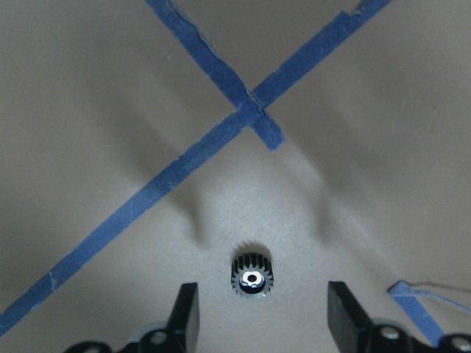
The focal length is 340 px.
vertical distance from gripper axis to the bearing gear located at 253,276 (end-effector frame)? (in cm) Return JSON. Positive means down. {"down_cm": -0.6}
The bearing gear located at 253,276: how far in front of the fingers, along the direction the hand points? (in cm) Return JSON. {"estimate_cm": 1.6}
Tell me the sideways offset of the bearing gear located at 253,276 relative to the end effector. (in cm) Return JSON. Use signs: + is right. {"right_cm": -0.4}
